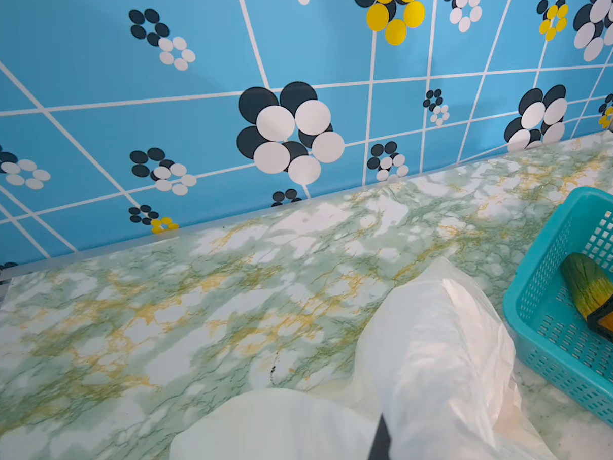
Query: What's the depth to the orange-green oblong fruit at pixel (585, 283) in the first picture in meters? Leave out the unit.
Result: 0.366
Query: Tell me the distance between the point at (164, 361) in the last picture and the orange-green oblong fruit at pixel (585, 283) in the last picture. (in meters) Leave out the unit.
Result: 0.533
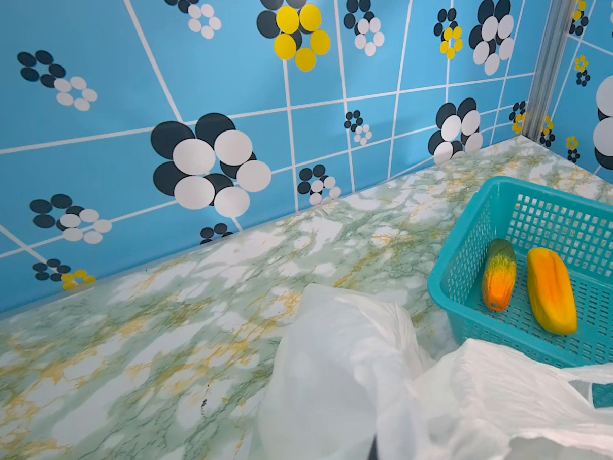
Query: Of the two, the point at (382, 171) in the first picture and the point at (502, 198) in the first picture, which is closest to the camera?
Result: point at (502, 198) in the first picture
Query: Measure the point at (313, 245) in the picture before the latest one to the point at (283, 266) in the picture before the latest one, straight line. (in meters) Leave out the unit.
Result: 0.054
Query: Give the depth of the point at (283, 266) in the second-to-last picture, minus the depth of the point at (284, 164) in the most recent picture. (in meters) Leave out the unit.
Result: -0.099
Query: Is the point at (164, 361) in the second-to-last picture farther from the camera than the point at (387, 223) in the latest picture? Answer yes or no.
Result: No.
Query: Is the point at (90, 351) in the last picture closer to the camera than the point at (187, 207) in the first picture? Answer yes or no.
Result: Yes.
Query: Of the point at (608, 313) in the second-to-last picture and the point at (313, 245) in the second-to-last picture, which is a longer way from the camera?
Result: point at (313, 245) in the second-to-last picture
